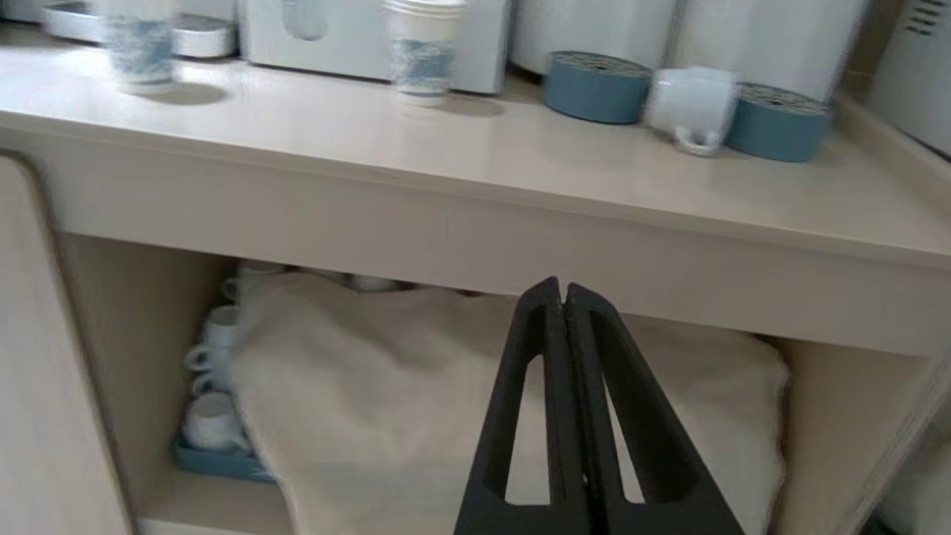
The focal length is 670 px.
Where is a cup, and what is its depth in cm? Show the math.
Location: (693, 104)
Opposite edges: (648, 99), (731, 118)
Apparent size = sqrt((731 - 648)^2 + (118 - 99)^2) = 85 px
Physical size: about 8.4 cm
Distance from the camera = focal length * physical size / apparent size = 670 * 8.4 / 85 = 66.2 cm
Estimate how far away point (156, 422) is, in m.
0.808
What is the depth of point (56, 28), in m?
0.703
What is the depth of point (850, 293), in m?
0.569
